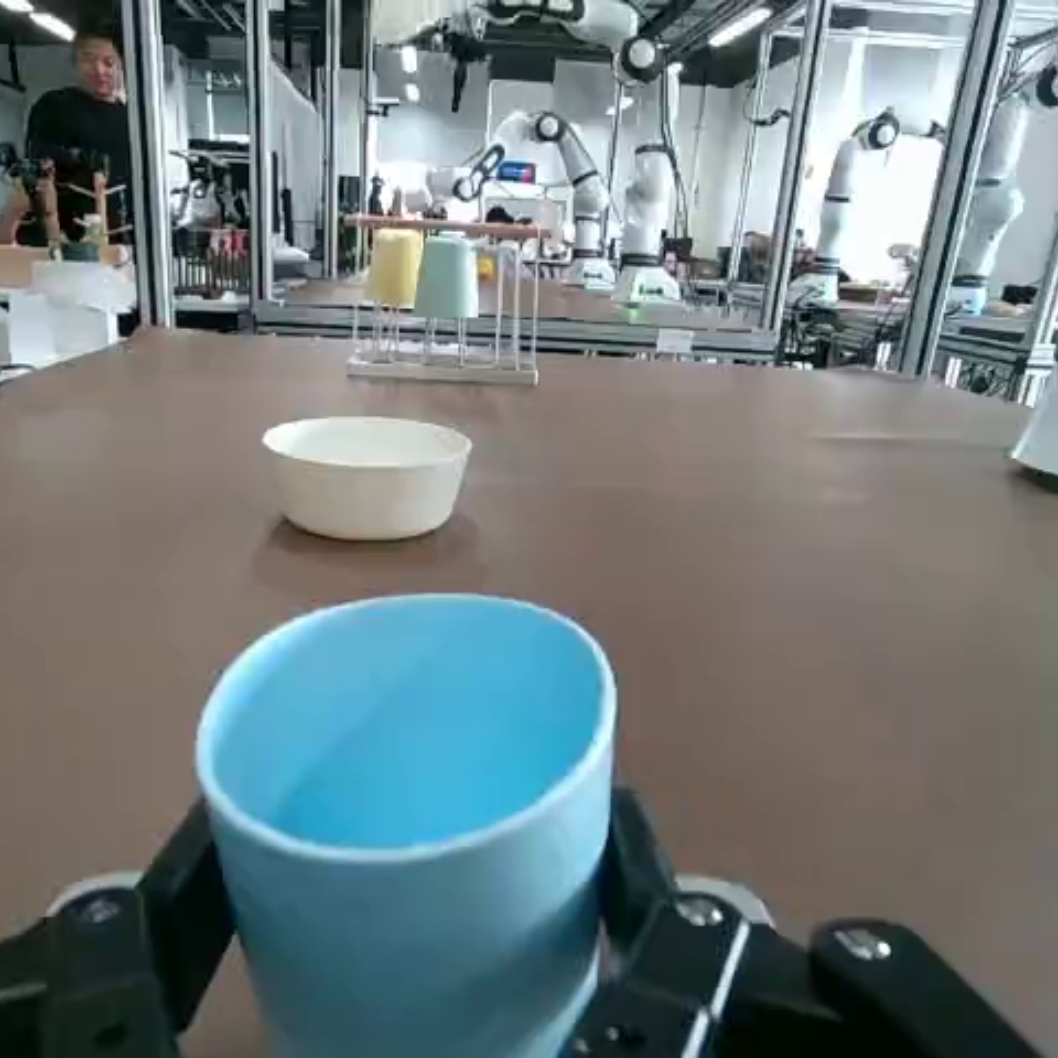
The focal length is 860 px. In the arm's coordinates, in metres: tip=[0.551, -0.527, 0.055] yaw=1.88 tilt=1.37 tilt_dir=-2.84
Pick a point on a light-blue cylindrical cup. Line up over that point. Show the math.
Light-blue cylindrical cup: at (404, 754)
Going straight down, the gripper lands at: (421, 1057)
Error right in the image ≈ -0.006 m
Error up in the image ≈ 0.022 m
Image right, in the arm's axes = (cos(yaw), sin(yaw)) = (cos(1.88), sin(1.88)) = (-0.304, 0.953)
Image up, in the arm's axes = (-sin(yaw), cos(yaw)) = (-0.953, -0.304)
Move = error right · image right + error up · image up = -0.006 · (-0.304, 0.953) + 0.022 · (-0.953, -0.304) = (-0.019, -0.012) m
Target = tip + move = (0.551, -0.527) + (-0.019, -0.012) = (0.532, -0.539) m
Length of the move = √((-0.019)² + (-0.012)²) = 0.022 m
Lined up to begin with (within 0.02 m)? 0.022 ≥ 0.02, so no
